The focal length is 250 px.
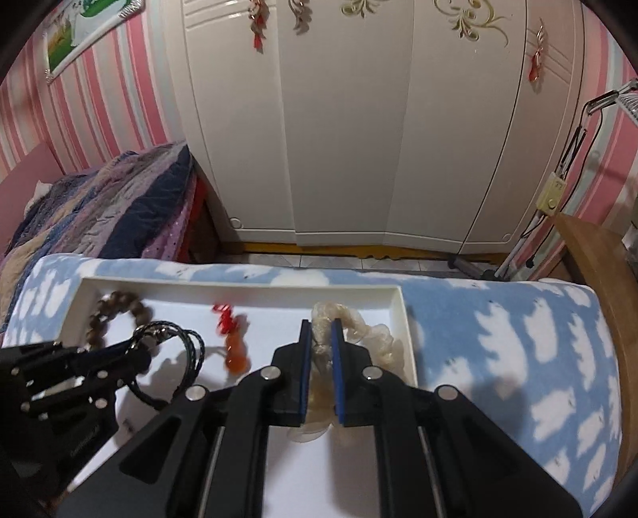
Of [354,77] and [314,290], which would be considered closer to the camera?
[314,290]

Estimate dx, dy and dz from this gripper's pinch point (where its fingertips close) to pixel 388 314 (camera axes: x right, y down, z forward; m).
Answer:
(0.055, 0.007, 0.063)

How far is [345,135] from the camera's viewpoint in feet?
2.440

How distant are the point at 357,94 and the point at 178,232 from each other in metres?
0.731

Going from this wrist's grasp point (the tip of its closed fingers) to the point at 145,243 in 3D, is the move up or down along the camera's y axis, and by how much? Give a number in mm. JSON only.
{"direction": "up", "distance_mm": 93}

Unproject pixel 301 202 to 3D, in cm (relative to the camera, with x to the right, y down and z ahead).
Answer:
(-7.2, -24.1, 97.0)

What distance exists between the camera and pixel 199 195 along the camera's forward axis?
867 millimetres

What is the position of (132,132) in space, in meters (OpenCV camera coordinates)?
(-1.358, -0.943, 1.205)

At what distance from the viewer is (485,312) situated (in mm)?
189

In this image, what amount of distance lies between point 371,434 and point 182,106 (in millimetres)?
1002

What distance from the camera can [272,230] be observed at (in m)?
1.097

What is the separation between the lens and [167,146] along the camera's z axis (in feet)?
3.491

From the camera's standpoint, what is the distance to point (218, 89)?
0.613 metres

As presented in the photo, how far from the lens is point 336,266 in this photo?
1.170 meters

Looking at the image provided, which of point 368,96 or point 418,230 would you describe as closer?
point 368,96

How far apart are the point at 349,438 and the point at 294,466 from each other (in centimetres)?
4.3

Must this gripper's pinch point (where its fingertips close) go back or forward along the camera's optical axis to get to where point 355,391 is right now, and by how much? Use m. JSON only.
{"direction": "back", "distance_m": 0.059}

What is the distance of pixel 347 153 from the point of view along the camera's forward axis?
2.602 ft

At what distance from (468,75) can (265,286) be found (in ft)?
2.812

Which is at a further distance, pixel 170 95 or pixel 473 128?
pixel 170 95

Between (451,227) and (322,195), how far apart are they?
592 millimetres

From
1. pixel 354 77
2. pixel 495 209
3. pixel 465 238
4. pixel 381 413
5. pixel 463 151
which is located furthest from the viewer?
pixel 465 238

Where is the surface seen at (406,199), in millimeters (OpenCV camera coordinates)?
(346, -248, 918)

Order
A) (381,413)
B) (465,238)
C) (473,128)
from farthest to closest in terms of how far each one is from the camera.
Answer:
(465,238) → (473,128) → (381,413)

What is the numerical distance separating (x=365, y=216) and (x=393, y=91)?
529 mm

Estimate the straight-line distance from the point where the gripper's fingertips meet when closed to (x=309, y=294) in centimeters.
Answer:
5.5

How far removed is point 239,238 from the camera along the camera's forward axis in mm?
1149
